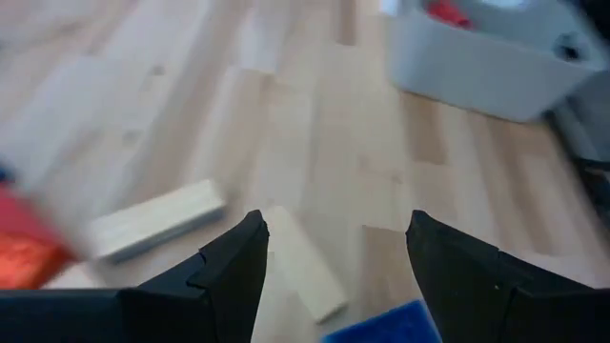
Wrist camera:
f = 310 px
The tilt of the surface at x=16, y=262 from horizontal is 15 deg.
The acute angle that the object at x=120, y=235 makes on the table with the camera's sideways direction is 32 deg.
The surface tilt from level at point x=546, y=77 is 87 deg.
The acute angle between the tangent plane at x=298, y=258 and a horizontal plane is 0 deg.
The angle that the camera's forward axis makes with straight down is 35 deg.
